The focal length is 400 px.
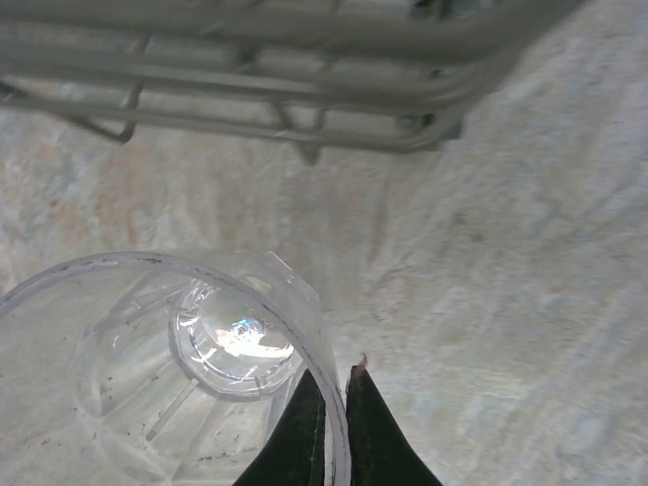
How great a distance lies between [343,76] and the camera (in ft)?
0.68

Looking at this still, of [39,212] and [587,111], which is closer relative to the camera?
[587,111]

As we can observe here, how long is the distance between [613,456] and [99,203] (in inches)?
11.69

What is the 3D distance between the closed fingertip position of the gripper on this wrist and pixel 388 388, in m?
0.12

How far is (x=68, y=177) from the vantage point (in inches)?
8.64

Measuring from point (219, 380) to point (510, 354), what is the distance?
14.3 centimetres

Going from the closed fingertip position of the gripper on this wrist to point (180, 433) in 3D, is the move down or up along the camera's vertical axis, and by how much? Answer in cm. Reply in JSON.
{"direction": "down", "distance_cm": 2.8}

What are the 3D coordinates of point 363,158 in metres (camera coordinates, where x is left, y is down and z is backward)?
(-0.019, -0.044, -0.206)

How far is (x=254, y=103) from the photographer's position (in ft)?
0.69

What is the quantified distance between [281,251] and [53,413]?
0.12 m

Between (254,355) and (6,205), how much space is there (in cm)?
18.3

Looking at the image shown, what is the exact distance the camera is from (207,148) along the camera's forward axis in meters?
0.21

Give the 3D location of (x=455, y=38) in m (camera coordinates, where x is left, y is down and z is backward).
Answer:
(-0.066, -0.106, -0.203)

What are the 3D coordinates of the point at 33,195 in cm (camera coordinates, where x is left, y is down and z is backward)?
(16.6, -2.7, -22.1)

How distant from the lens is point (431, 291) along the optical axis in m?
0.20

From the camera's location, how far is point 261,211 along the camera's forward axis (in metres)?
0.21

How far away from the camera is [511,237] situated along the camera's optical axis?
0.20m

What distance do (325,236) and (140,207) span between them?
0.338 ft

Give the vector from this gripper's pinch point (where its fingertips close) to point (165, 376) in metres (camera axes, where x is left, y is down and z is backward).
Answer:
(0.057, 0.011, -0.040)

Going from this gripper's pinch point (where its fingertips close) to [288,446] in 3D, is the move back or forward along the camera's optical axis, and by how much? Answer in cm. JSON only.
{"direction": "back", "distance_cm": 3.5}

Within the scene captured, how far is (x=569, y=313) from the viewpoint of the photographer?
0.20 m

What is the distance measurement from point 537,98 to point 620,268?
0.10 m

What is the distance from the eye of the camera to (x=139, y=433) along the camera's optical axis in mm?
124
